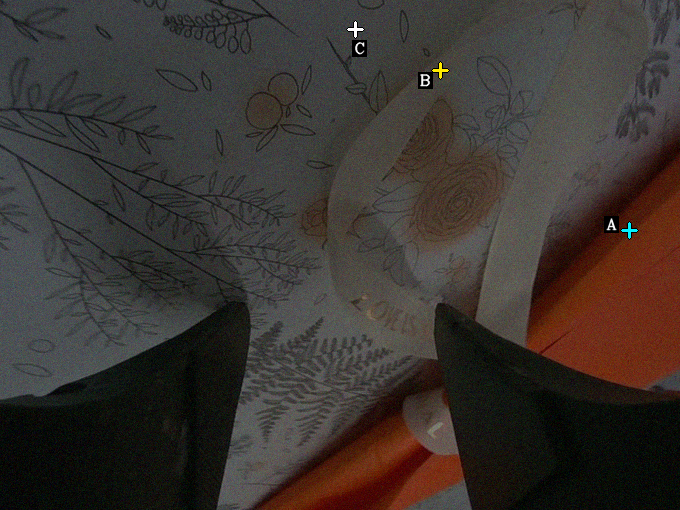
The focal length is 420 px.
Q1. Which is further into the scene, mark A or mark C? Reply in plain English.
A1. Mark A, it's more distant.

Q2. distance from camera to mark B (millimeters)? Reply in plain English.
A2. Approximately 123 mm.

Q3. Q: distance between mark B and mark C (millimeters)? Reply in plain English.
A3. Just about 32 mm.

